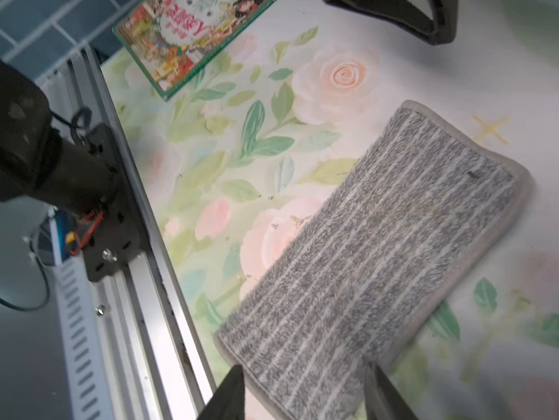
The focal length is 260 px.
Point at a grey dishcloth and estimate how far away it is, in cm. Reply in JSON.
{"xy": [429, 197], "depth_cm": 19.9}
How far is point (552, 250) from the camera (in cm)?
16.7
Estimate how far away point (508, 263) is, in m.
0.172
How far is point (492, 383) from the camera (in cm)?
15.6
